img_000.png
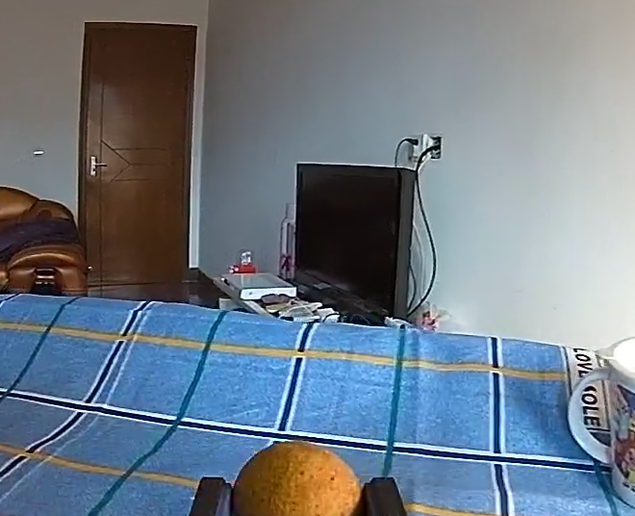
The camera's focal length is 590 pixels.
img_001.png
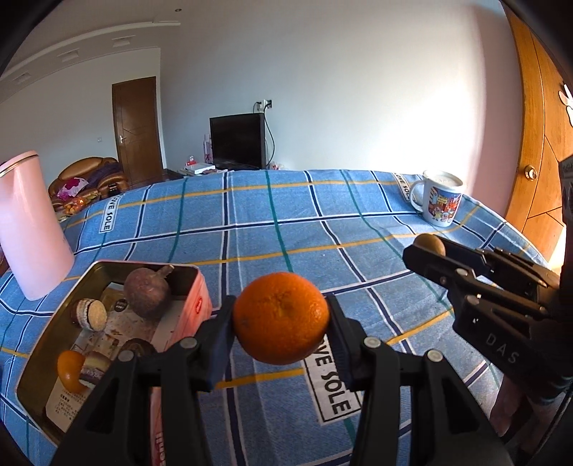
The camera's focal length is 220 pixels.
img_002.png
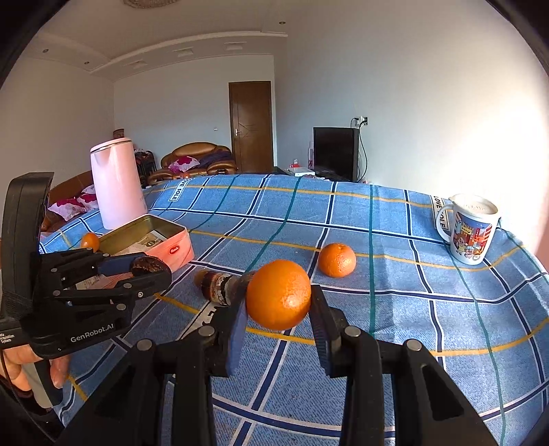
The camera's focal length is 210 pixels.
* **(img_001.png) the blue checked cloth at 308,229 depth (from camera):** 0.33m
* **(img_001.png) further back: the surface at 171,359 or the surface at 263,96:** the surface at 263,96
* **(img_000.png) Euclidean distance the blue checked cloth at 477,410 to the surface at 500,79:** 1.31m
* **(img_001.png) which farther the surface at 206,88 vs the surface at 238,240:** the surface at 206,88
